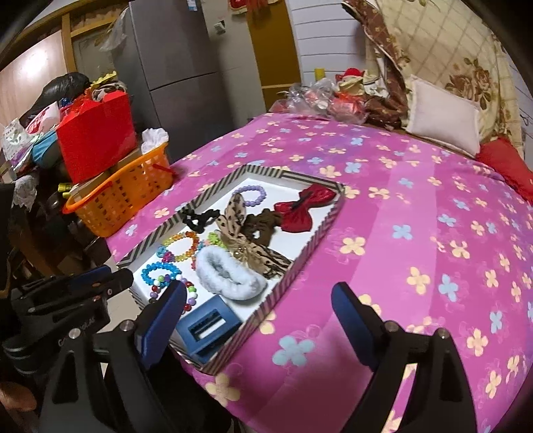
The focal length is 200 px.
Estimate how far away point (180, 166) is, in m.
0.609
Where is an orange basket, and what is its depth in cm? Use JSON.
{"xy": [126, 191], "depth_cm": 40.4}
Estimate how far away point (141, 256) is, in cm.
29.9
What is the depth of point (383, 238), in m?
0.257
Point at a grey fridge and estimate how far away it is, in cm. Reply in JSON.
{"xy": [160, 82], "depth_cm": 85.2}
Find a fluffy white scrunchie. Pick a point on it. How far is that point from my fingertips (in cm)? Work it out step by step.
Where the fingertips would meet: pixel (258, 283), depth ≈ 12.9 cm
Fluffy white scrunchie: pixel (219, 271), depth ≈ 23.4 cm
Ahead = object depth - fingertip depth = 23.4 - 12.9 = 10.5 cm
Right of the fingertips ≈ -4.6 cm
Down from the fingertips ≈ 1.5 cm
Distance = sqrt(ahead^2 + right^2 + down^2) = sqrt(10.5^2 + (-4.6)^2 + 1.5^2) = 11.6 cm
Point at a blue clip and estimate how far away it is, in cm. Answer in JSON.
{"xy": [212, 311], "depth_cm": 20.0}
